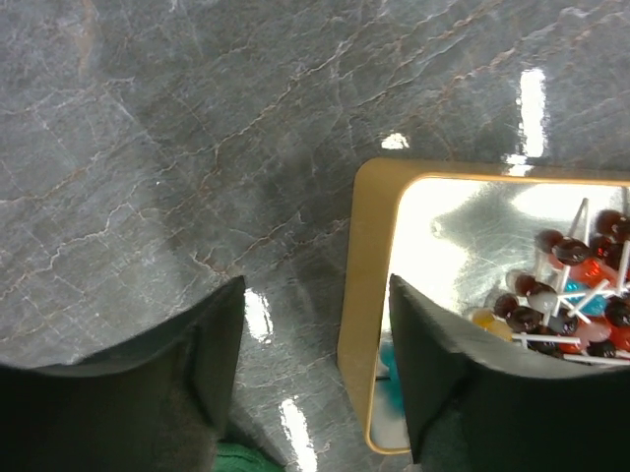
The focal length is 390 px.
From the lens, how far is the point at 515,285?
0.20m

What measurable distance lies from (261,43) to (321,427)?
19.0 cm

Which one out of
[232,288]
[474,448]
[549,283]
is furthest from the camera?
[549,283]

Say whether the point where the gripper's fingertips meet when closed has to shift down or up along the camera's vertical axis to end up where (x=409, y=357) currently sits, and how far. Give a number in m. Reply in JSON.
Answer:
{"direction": "down", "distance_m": 0.019}

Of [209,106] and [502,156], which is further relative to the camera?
[502,156]

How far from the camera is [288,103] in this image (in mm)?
156

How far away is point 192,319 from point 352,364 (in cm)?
8.9

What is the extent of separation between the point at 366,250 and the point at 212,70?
0.300ft

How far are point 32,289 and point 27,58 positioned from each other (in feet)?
0.30

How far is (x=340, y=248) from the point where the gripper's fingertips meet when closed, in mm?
34

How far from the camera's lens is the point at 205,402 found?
0.10m

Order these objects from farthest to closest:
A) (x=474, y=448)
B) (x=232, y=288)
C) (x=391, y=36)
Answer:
1. (x=391, y=36)
2. (x=232, y=288)
3. (x=474, y=448)

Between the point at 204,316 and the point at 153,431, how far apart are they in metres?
0.03

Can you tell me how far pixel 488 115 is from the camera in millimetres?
172

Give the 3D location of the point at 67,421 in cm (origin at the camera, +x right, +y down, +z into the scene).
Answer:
(-3.5, 2.5, 5.2)

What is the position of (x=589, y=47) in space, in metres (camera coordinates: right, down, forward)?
(0.120, -0.085, 0.171)

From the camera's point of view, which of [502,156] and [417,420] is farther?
[502,156]

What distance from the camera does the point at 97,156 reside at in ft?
0.49

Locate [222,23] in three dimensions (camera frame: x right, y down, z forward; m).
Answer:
(-0.036, -0.080, 0.142)

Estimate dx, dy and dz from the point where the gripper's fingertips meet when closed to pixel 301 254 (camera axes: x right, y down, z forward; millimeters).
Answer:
(-7, -11, 27)

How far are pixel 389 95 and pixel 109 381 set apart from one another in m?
0.14

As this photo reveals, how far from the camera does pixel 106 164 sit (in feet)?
0.49

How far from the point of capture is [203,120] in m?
0.15

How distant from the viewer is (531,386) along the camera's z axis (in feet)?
0.17

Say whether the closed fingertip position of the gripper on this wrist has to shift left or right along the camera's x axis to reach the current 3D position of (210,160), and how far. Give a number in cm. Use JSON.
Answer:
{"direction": "left", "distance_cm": 4.3}

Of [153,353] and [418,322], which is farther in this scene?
[418,322]

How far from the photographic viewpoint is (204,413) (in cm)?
10.2
